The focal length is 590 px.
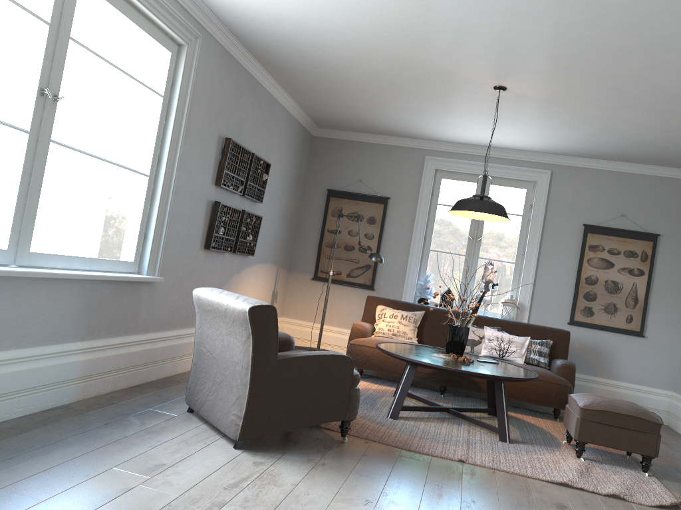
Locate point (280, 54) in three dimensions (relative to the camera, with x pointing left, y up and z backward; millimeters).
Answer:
(504, 1647, -4938)

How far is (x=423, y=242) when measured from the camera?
700cm

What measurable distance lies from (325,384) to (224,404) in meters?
0.58

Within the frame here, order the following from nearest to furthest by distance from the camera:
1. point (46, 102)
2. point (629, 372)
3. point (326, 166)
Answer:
point (46, 102) < point (629, 372) < point (326, 166)

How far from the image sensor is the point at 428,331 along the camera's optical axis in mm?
6261

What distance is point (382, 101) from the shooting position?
18.9 ft

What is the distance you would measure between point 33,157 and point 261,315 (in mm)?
1415

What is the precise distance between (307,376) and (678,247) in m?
4.97

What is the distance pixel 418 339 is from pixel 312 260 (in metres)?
1.75

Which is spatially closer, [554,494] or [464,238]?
[554,494]

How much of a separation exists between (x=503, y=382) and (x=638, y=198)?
11.0 feet

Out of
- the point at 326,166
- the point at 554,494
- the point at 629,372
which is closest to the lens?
the point at 554,494

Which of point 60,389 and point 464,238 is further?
point 464,238

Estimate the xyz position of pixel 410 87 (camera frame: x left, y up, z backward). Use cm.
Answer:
(-62, 145, -520)

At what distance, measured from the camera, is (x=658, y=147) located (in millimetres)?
5727

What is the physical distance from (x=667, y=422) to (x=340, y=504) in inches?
199

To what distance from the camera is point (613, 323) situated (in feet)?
21.1

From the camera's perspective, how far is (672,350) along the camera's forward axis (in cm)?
633

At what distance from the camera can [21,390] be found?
3082mm

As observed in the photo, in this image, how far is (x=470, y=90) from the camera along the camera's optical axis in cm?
503

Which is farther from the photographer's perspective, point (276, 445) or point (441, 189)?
point (441, 189)

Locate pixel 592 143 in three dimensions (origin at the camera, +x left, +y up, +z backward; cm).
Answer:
(-256, 109, -599)

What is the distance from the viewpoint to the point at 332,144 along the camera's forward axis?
24.0 feet
